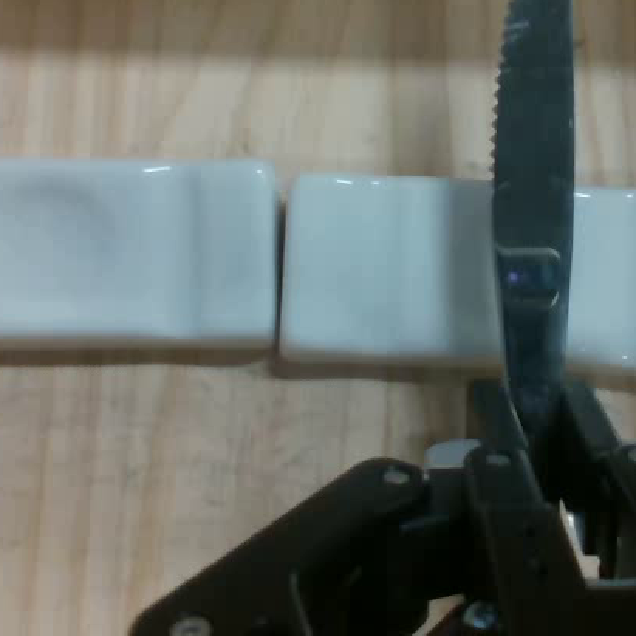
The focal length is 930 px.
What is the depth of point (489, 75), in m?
0.262
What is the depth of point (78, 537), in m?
0.227
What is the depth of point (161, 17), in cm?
26.1
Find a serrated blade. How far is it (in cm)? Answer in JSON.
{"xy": [534, 109], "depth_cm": 17.4}
